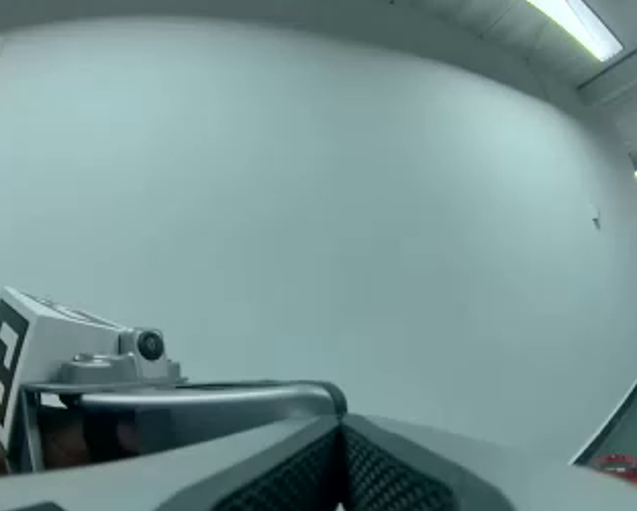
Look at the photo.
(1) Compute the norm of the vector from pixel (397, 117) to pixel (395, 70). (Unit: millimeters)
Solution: 272 millimeters
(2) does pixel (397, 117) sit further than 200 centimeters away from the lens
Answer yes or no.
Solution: no
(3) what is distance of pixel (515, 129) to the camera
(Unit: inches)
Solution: 56.6 inches
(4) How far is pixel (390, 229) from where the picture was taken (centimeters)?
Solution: 97.2 centimeters
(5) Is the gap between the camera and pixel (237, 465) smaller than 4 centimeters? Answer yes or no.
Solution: no
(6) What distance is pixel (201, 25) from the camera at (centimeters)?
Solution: 91.1 centimeters
